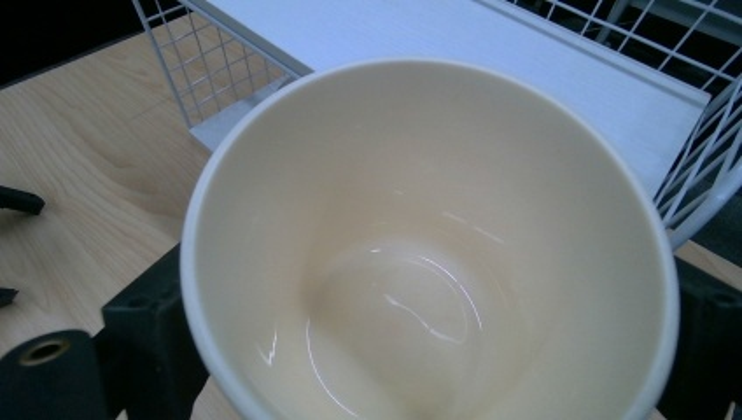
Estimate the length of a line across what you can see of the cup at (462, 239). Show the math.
Physical span ≈ 8.6 cm
Edge pixels: (182, 239), (665, 239)
Span in pixels = 665 − 182 = 483 px
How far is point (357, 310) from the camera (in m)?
0.127
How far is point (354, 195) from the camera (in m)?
0.119
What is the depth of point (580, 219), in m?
0.087
